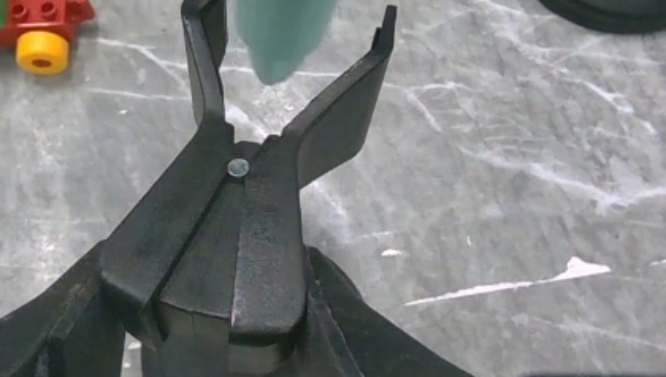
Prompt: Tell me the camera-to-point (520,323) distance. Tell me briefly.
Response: Estimated at 13.4 inches.

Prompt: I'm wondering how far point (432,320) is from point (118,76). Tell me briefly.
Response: That's roughly 8.2 inches.

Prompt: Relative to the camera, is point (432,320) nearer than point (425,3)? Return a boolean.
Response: True

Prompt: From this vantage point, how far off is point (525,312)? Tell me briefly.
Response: About 13.5 inches.

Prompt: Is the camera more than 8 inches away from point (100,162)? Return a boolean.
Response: True

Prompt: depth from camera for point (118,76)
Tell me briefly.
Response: Close to 14.5 inches.

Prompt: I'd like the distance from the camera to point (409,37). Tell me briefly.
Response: Somewhere near 15.1 inches.

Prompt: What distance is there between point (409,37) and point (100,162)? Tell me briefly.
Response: About 7.1 inches apart.

